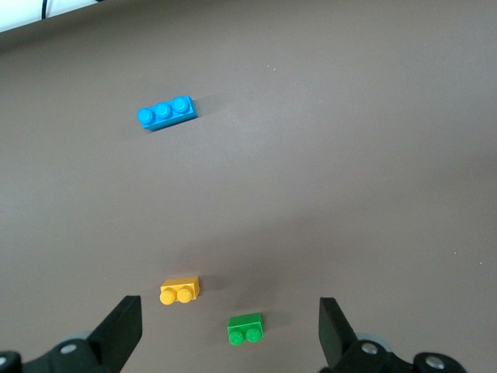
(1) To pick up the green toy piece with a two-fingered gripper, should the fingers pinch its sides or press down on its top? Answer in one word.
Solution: Pinch
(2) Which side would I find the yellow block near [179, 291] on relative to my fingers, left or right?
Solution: left
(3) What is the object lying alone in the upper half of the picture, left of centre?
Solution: A blue toy brick
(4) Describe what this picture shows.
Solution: Three toy building bricks, one blue, one yellow and one green, lie on a plain grey-brown surface, with two black gripper fingers reaching in from the bottom corners.
